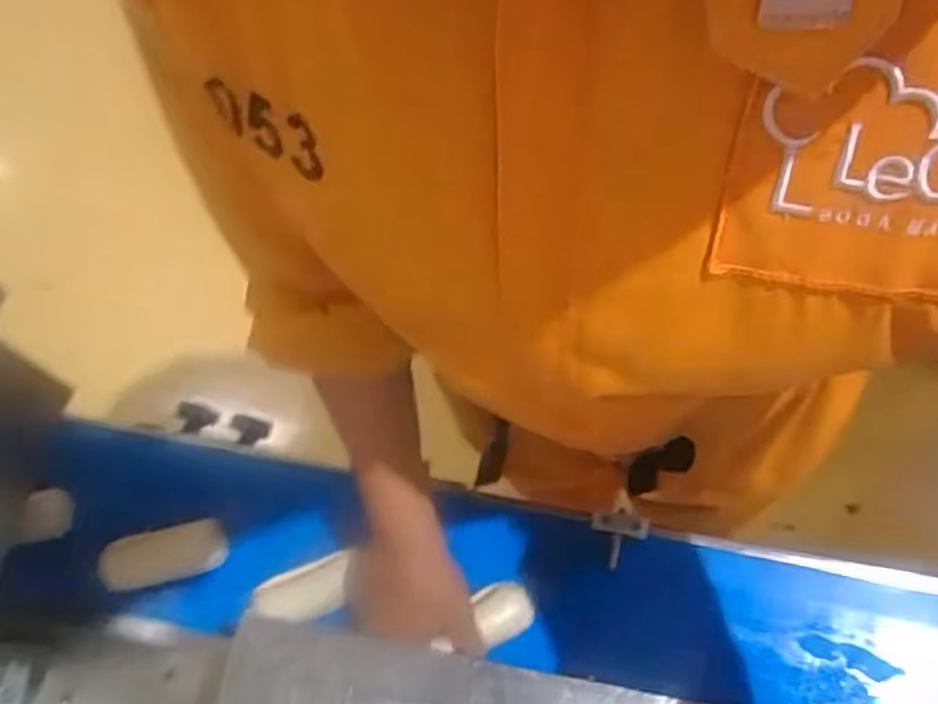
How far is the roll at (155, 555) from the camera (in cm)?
65.7
